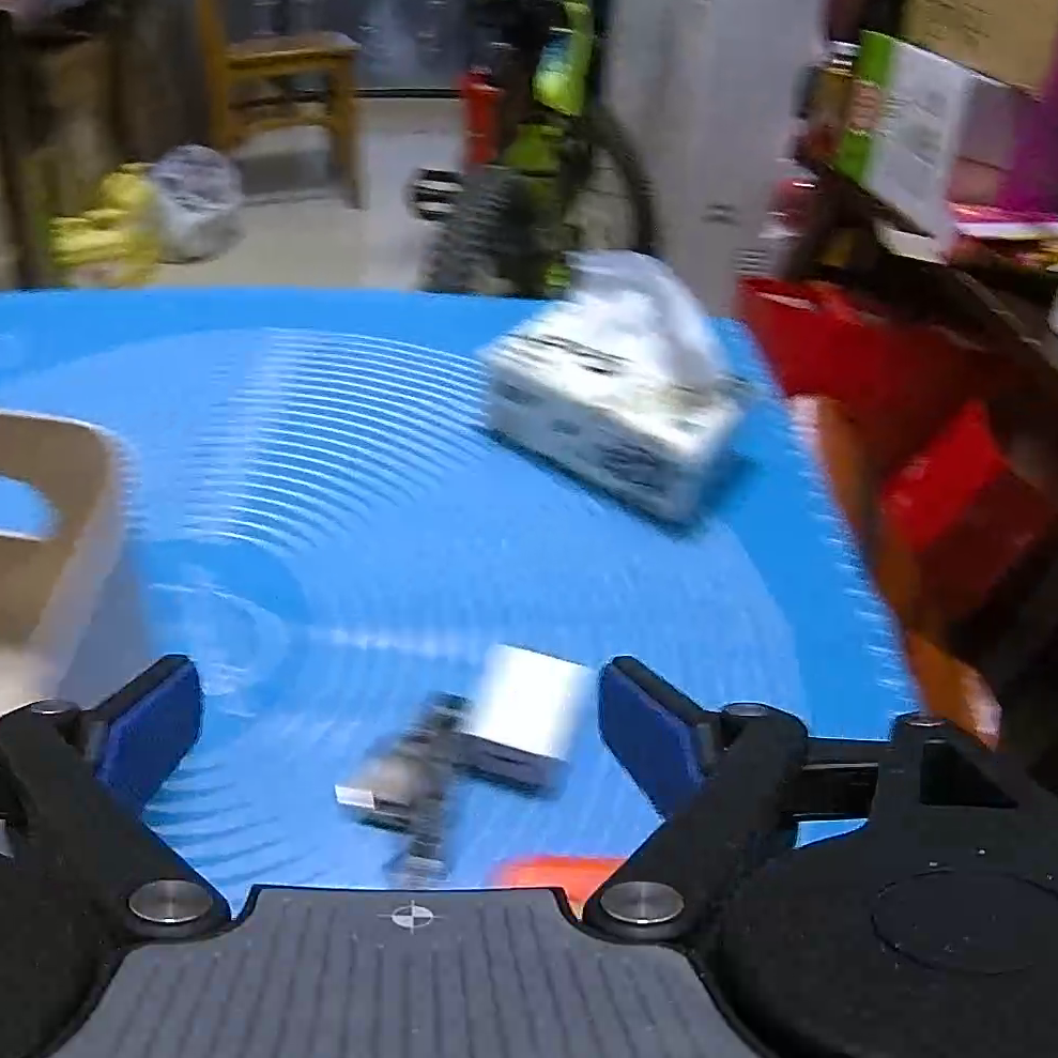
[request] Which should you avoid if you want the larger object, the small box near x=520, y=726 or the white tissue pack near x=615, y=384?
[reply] the small box
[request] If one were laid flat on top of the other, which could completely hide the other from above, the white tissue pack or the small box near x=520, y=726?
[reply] the white tissue pack
